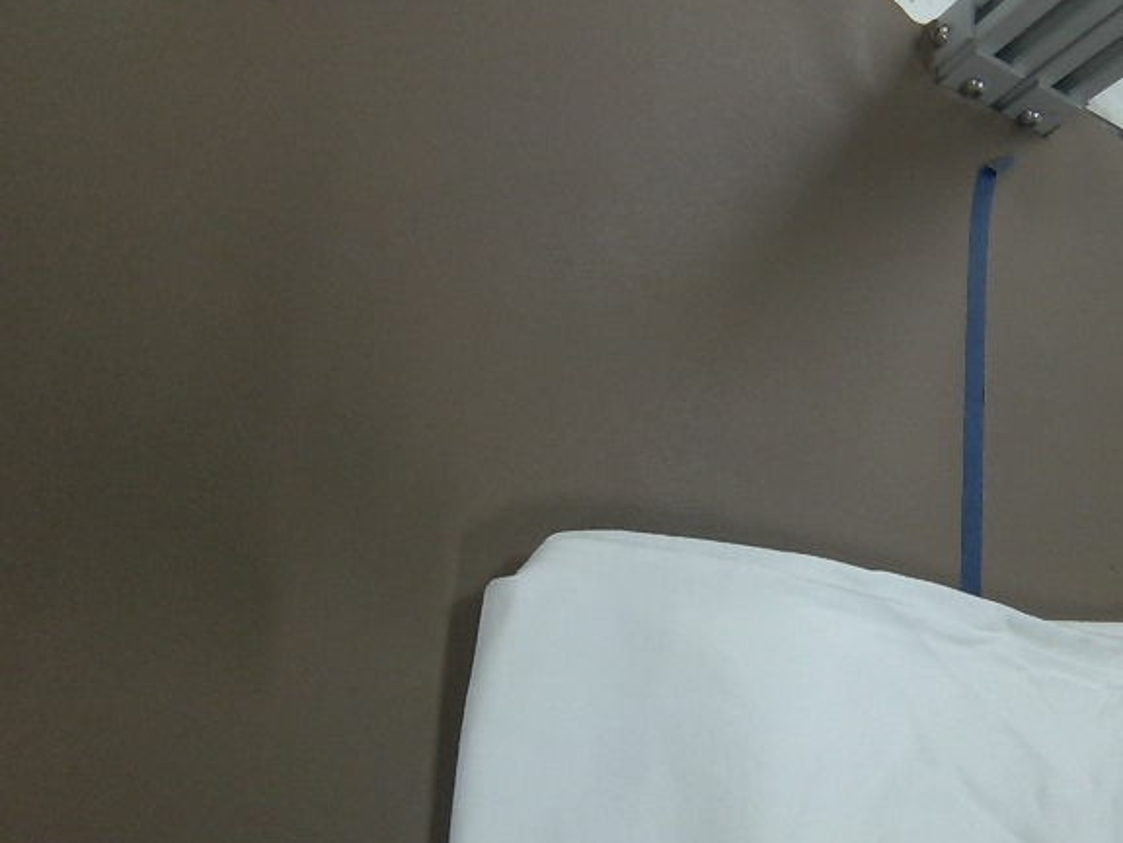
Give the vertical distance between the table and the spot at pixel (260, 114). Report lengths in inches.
It's 0.0 in up.

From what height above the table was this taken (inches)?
The camera is at 9.8 in.

